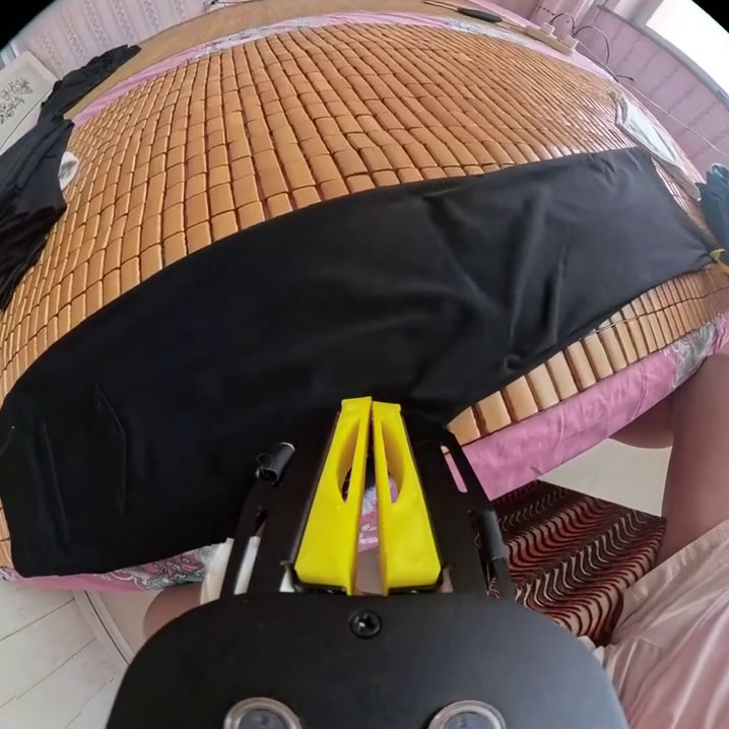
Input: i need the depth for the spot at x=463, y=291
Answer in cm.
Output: 19.8 centimeters.
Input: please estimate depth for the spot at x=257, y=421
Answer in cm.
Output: 18.0 centimeters.
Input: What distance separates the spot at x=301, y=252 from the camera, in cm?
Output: 20.0 centimeters.
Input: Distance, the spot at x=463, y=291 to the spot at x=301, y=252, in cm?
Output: 12.1 centimeters.
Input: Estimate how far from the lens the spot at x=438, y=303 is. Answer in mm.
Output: 195 millimeters.
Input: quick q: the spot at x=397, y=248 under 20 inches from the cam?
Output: Yes.
